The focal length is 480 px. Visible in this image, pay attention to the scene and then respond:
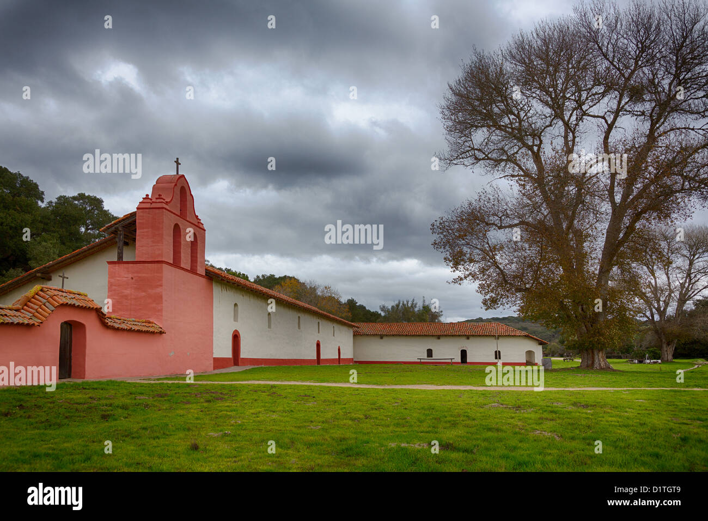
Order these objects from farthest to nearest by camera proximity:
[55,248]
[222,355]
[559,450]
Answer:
1. [55,248]
2. [222,355]
3. [559,450]

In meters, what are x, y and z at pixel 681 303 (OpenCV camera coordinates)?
(31.67, 4.13, 46.81)

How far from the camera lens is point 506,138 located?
2588 centimetres

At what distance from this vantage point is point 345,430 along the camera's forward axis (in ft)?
23.1

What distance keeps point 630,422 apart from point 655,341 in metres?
57.6

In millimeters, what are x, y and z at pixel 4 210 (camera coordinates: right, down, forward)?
(-26963, -3846, 37375)

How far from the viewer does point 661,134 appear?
74.8 ft

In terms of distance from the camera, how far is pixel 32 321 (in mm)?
11336

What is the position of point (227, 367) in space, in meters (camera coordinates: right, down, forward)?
(-6.00, 5.09, 23.03)

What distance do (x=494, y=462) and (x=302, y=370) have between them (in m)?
18.2

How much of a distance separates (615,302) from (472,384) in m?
12.7

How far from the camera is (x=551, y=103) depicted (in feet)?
80.4

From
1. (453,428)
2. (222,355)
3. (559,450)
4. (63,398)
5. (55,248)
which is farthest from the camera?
(55,248)

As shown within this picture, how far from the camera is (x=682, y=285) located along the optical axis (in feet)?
151

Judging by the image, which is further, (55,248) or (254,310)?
(55,248)

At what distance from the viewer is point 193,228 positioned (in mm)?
20484

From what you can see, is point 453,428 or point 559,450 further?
point 453,428

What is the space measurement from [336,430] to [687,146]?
22.7 m

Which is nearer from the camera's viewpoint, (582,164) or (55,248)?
(582,164)

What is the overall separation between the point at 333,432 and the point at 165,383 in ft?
22.2

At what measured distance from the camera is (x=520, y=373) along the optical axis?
77.3 feet

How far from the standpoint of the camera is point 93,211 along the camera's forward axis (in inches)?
1845

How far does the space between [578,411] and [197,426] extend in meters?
6.54
